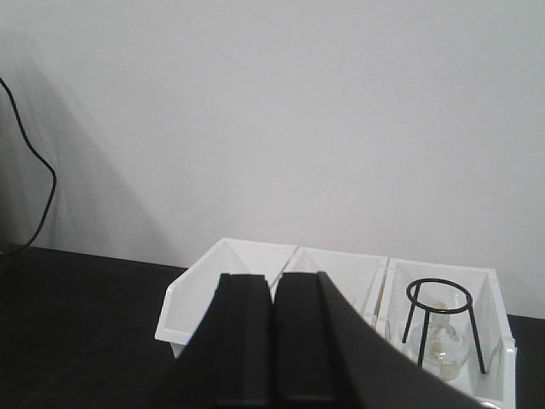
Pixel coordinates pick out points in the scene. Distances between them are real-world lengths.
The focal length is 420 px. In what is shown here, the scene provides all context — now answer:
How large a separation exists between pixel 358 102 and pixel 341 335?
65.1 cm

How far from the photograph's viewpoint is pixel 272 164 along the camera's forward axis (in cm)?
78.9

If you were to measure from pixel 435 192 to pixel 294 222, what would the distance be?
0.856 ft

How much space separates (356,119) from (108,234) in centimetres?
64.3

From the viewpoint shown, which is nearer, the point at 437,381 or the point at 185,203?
the point at 437,381

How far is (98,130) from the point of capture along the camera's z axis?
0.910 m

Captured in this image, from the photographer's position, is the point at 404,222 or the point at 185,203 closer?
the point at 404,222

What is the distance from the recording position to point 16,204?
3.508 ft

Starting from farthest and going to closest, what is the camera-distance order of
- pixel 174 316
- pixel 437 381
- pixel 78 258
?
1. pixel 78 258
2. pixel 174 316
3. pixel 437 381

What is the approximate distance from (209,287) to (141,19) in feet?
1.680

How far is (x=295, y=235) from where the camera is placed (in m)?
0.818

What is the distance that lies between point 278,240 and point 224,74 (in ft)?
1.098

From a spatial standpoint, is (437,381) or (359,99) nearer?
(437,381)

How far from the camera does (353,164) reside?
733mm

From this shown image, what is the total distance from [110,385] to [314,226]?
0.425 meters

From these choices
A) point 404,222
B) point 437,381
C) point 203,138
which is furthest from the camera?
point 203,138

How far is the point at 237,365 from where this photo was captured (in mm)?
78

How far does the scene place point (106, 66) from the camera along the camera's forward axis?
850mm

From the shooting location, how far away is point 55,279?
93.2 cm

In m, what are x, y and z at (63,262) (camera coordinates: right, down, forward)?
(-0.497, 0.169, 1.006)

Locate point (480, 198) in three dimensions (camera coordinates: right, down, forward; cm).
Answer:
(33.2, 1.0, 67.4)

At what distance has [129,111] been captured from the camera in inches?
34.06

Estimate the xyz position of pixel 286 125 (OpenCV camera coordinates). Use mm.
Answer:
(26, -119, 755)
